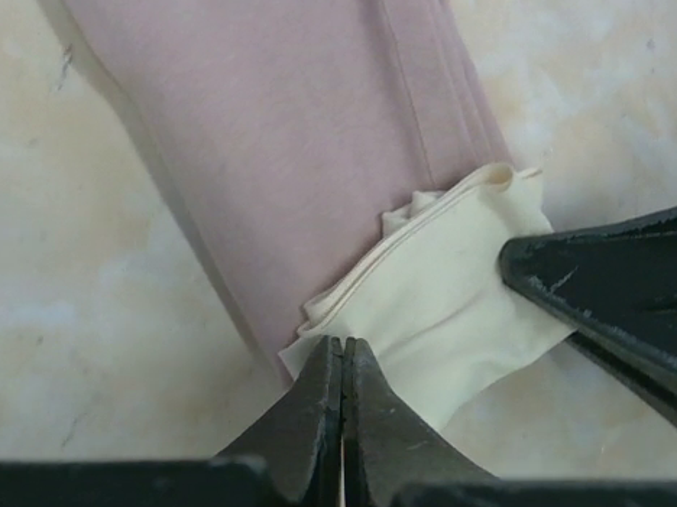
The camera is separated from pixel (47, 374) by 13.8 centimetres.
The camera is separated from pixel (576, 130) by 19.1 centimetres.
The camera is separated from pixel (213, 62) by 15.0 centimetres.
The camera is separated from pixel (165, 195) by 15.0 centimetres.
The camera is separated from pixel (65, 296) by 14.1 centimetres.
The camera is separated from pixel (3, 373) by 13.6 centimetres.
